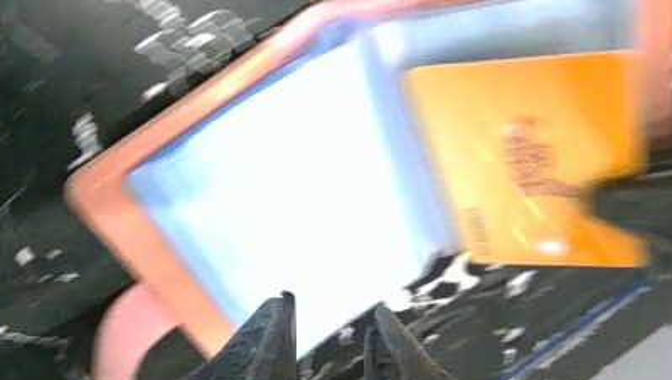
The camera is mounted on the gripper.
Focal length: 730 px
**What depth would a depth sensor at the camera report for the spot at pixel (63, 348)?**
193 millimetres

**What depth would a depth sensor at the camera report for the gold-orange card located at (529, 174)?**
201 millimetres

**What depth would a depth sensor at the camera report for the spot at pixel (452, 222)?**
229 millimetres

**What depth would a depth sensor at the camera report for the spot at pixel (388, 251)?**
229 millimetres

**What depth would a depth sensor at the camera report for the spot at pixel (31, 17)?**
146 millimetres

